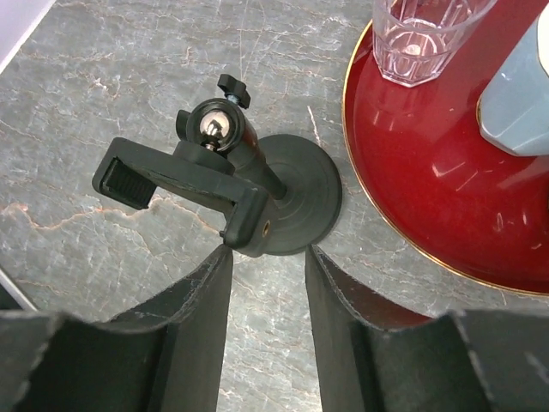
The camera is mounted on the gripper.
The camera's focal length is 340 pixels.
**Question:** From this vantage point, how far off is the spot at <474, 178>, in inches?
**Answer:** 11.1

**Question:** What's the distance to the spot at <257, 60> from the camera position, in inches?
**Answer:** 13.5

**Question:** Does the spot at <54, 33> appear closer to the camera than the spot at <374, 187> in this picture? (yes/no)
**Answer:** no

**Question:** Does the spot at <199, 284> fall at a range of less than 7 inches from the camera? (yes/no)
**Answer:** yes

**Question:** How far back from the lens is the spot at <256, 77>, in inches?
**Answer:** 13.4

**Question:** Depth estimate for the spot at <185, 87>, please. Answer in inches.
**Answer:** 13.9

